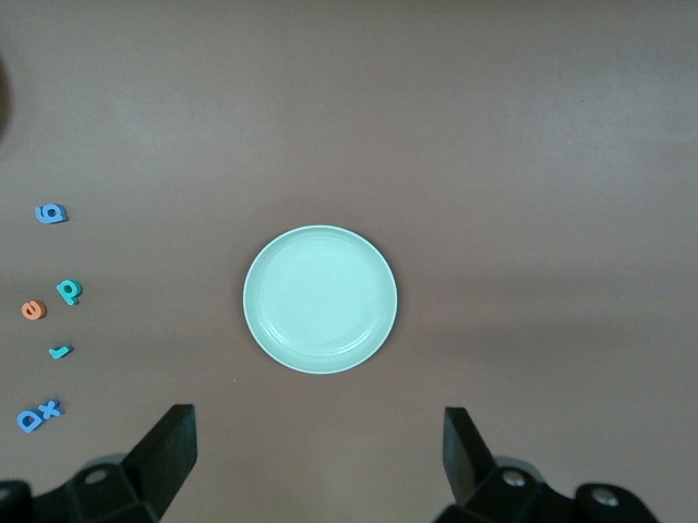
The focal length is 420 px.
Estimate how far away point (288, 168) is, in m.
0.539
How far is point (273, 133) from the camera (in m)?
0.531
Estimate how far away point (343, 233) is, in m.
0.533
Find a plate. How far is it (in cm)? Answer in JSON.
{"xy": [321, 291], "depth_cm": 56.2}
